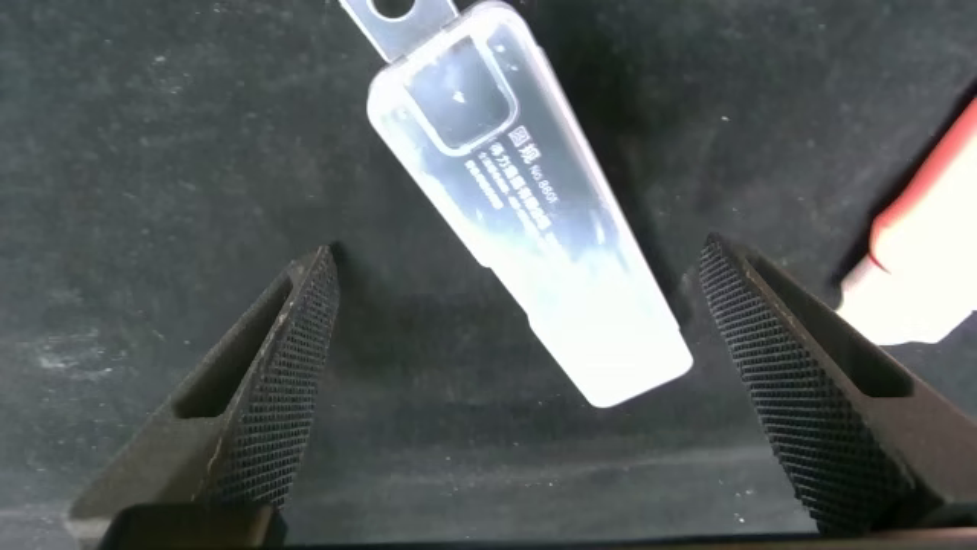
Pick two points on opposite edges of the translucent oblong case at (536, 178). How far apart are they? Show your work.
True size ≈ 3.5 cm
Edge pixels: (448, 222), (591, 151)
Apparent size = √((591 − 448)² + (222 − 151)²) = 160 px
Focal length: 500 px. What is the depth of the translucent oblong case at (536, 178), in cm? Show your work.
Distance = focal length × true size / apparent size = 500 × 3.5 / 160 = 10.9 cm
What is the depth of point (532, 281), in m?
0.12
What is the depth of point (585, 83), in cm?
10.9
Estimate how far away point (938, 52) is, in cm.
11.4
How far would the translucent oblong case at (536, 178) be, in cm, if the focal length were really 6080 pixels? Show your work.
Distance = focal length × true size / apparent size = 6080 × 3.5 / 160 = 133.0 cm
